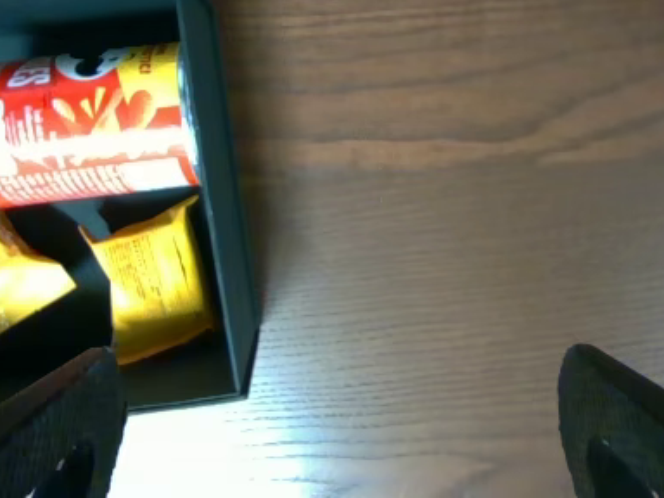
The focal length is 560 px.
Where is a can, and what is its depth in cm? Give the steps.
Position in the image: (66, 125)
Endpoints: (59, 56), (76, 197)
Apparent size = √((76 − 59)² + (197 − 56)²) = 142 px
Real size ≈ 5.7 cm
Distance from the camera = focal length × real size / apparent size = 560 × 5.7 / 142 = 22.5 cm
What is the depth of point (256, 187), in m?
0.307
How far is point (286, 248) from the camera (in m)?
0.312
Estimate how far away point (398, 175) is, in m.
0.313
